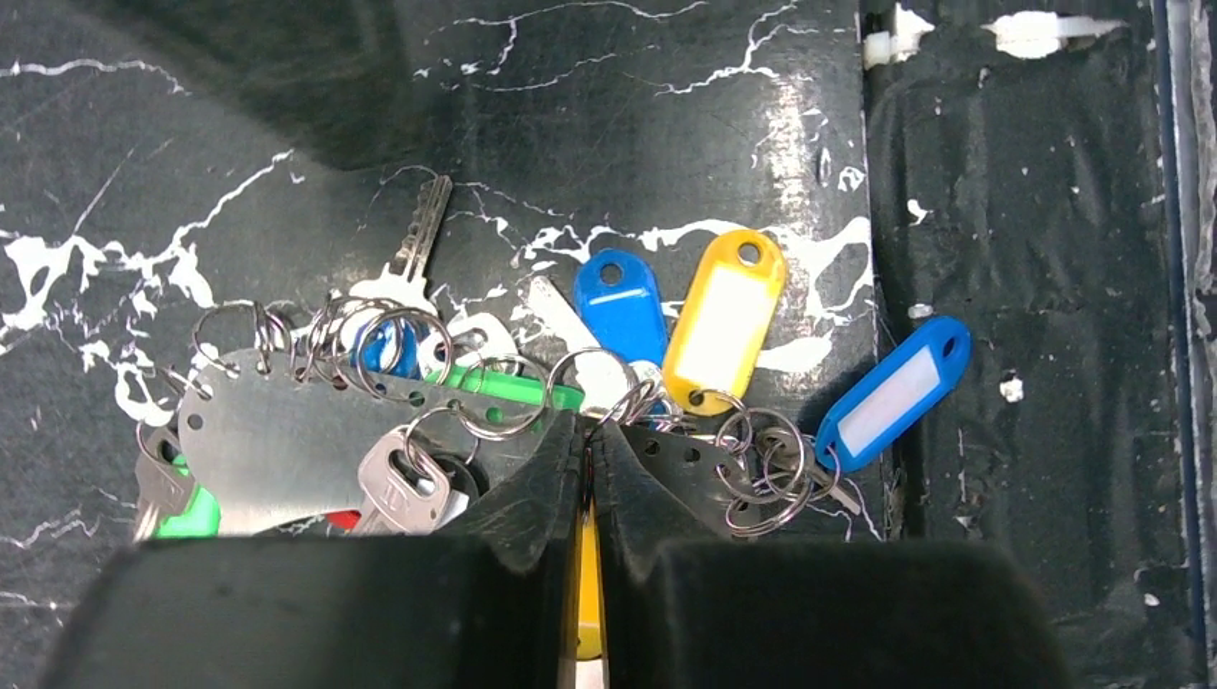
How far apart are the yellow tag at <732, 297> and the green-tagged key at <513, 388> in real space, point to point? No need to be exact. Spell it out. sixty-one millimetres
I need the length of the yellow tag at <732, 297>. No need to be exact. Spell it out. forty-nine millimetres
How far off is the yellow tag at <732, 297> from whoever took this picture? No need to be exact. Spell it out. one hundred fifty-seven millimetres
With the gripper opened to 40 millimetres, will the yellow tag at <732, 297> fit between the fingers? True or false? true
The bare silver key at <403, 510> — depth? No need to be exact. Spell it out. one hundred fifty-six millimetres
